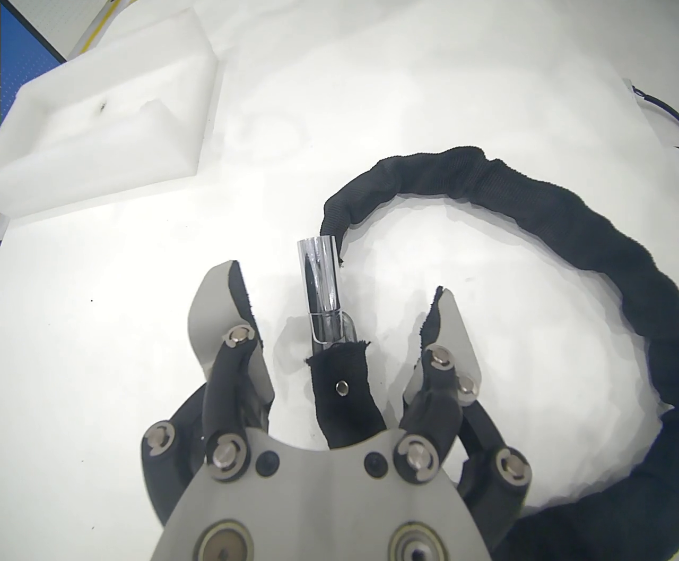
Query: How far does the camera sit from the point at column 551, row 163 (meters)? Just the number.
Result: 0.150
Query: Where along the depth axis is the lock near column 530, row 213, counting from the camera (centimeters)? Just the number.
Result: 12.6
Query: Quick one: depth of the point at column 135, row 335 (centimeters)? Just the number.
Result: 17.1
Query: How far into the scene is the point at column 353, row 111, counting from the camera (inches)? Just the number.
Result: 7.7
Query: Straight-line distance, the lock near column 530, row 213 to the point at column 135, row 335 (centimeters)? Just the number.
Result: 25.2
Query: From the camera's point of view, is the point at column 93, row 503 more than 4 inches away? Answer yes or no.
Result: yes
